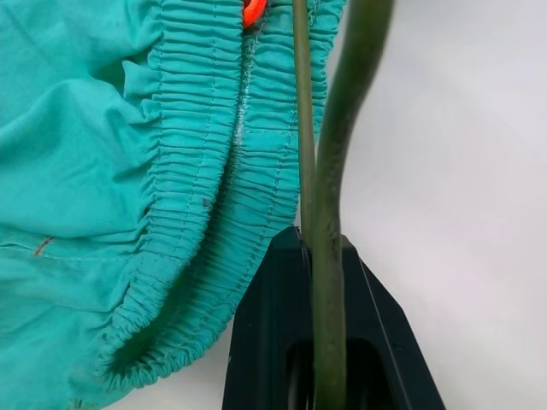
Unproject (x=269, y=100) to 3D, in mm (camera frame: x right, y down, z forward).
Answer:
(0, -31, 101)

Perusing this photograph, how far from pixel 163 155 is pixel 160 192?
0.44 inches

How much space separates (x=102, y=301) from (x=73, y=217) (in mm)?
29

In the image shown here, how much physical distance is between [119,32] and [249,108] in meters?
0.046

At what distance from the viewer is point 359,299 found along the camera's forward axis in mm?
65

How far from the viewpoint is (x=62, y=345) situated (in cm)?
9.5

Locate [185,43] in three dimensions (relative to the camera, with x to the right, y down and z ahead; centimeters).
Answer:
(-2.4, -4.7, 9.6)

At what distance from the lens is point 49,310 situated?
10.1 centimetres

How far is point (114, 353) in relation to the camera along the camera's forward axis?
8.8 cm

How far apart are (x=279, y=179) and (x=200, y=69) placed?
3.9 centimetres

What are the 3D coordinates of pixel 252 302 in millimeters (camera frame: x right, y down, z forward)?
(-3, 19, 65)

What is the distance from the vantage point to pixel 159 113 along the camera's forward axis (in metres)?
0.098

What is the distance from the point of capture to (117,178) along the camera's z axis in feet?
0.342

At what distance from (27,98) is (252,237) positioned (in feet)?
0.303

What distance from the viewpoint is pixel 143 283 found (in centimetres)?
9.1

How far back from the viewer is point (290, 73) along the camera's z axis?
0.099 meters

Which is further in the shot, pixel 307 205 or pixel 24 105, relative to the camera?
pixel 24 105

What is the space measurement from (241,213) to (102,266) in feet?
0.144

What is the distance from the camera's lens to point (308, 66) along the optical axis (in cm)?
9.1
